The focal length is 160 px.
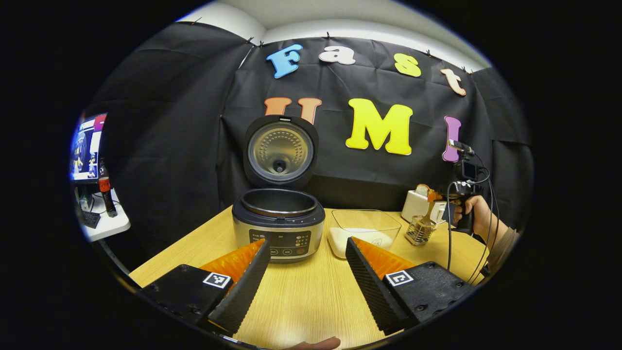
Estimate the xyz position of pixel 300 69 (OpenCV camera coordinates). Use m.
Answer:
(-0.057, -0.715, 0.698)

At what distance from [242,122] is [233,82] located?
0.377 m

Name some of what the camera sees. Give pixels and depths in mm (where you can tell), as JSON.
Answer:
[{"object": "bottle", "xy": [105, 189]}, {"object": "wire chopstick holder", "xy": [419, 231]}, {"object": "monitor", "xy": [87, 146]}, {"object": "wooden table", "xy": [311, 301]}, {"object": "rice cooker", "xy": [278, 229], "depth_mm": 248}]

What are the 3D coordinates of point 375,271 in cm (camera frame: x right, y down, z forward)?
(4.4, 7.3, 7.8)

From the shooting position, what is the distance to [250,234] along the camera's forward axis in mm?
244

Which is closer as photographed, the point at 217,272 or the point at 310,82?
the point at 217,272

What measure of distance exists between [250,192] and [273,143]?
164 mm

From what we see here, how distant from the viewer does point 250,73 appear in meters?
0.735

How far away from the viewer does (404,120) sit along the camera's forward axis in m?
0.596

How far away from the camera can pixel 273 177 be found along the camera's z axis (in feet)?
1.460

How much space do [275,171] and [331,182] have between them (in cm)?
34.4

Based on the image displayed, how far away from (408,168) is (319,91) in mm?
630

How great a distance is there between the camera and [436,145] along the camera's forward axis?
1.871 feet

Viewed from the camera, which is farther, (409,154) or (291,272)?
(409,154)

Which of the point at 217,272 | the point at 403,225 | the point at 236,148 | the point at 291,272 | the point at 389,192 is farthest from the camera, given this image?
the point at 236,148

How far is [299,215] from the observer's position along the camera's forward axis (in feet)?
0.947

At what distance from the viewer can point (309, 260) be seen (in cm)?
31.5

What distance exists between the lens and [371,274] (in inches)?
2.96
